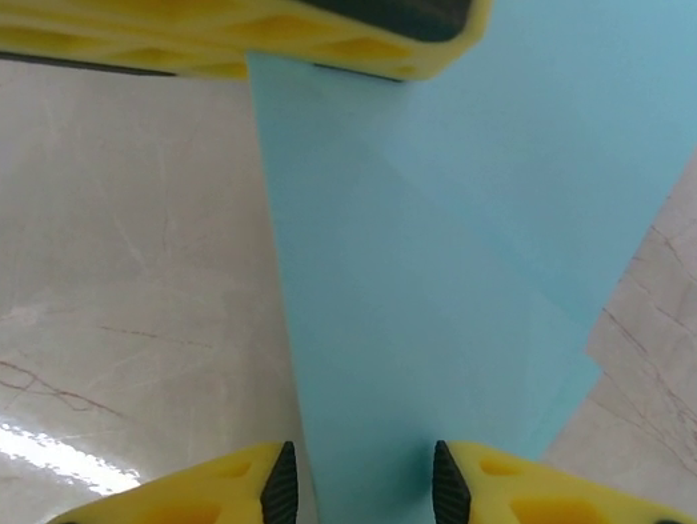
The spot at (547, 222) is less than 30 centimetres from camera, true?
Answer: Yep
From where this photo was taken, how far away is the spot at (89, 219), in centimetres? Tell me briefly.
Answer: Seen from the camera, the spot at (89, 219) lies at a depth of 11 centimetres.
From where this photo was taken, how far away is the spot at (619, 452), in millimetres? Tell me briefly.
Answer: The estimated depth of the spot at (619, 452) from the camera is 121 millimetres.
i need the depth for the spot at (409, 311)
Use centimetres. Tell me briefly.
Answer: The spot at (409, 311) has a depth from the camera of 12 centimetres.
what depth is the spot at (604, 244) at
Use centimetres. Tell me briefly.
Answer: The range from the camera to the spot at (604, 244) is 12 centimetres.
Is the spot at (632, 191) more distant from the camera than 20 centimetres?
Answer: Nope
